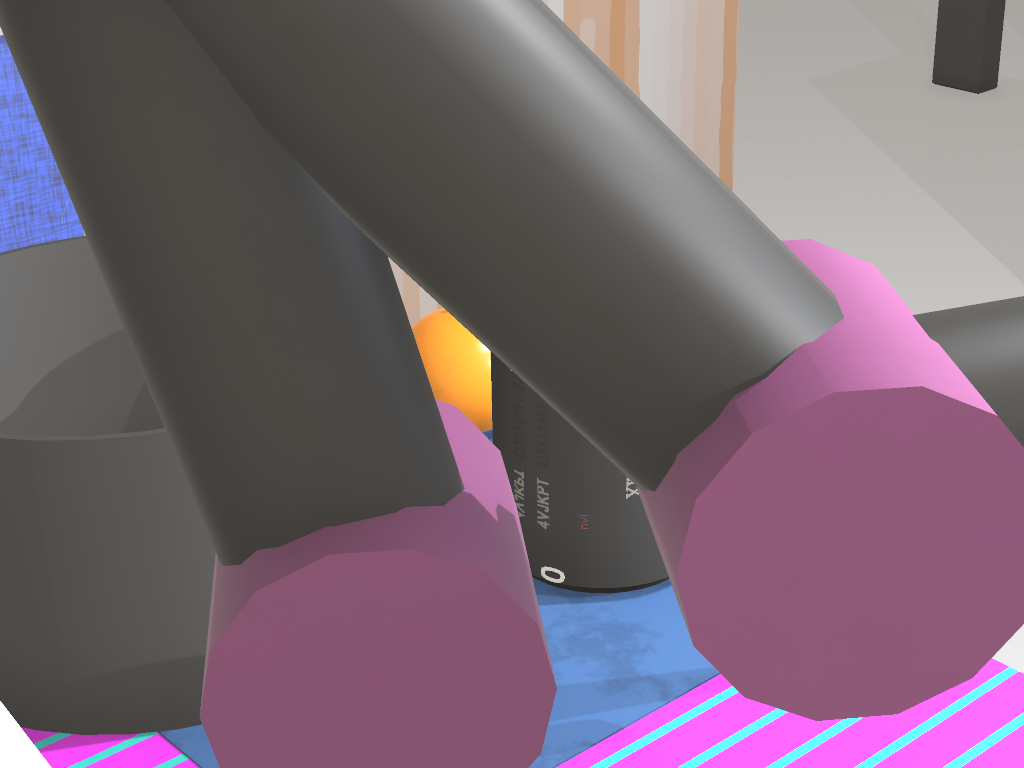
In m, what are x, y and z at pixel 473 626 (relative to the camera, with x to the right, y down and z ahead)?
(-0.009, 0.056, 0.411)

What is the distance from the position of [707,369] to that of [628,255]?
31 mm

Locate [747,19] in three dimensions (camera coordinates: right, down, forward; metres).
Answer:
(0.568, -0.879, 4.274)

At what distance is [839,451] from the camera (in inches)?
14.65

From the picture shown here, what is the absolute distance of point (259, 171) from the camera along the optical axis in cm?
37.8

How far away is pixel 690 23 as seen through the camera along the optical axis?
1991 mm

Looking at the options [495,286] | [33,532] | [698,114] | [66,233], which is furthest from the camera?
[698,114]

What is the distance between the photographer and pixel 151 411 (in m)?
0.77

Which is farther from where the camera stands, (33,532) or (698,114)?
(698,114)

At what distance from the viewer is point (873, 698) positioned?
1.310 ft

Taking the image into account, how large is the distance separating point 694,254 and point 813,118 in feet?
10.51

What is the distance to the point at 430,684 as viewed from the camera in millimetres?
416

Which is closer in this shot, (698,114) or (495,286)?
(495,286)

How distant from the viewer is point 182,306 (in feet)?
1.27

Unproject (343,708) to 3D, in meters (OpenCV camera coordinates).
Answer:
(-0.040, 0.076, 0.416)

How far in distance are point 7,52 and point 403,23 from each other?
0.78 meters

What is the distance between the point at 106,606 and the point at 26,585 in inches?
1.07

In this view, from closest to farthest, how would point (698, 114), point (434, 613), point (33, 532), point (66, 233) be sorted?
point (434, 613), point (33, 532), point (66, 233), point (698, 114)

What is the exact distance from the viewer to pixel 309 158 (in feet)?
1.23

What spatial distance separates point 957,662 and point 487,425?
1.388ft

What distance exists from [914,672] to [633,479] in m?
0.08

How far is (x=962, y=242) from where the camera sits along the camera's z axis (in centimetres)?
283.9

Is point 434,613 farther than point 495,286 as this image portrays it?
Yes
